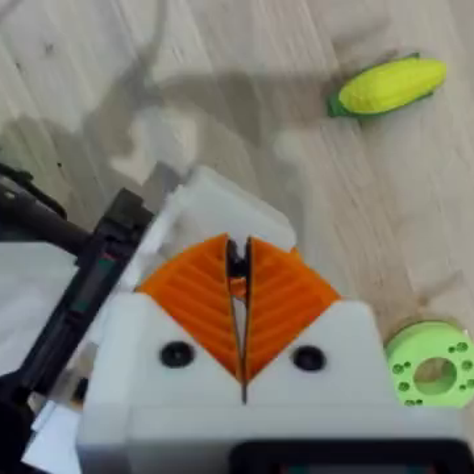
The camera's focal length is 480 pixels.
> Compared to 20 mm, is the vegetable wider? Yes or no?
yes
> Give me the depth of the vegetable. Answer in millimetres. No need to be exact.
Maybe 350 mm.
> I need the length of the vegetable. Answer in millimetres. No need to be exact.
About 91 mm.
